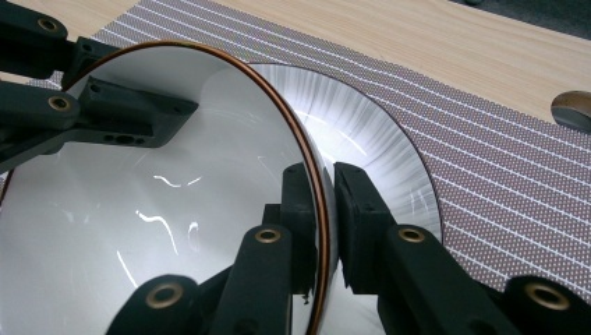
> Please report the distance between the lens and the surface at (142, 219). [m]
0.138 meters
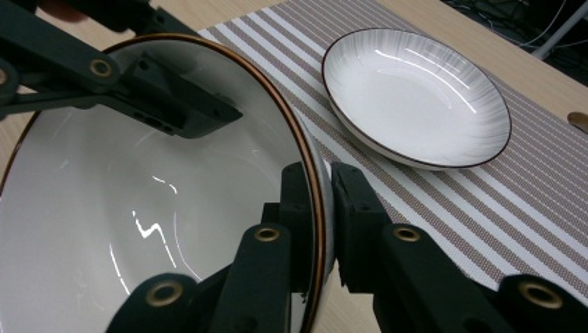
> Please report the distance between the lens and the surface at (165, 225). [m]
0.146 meters
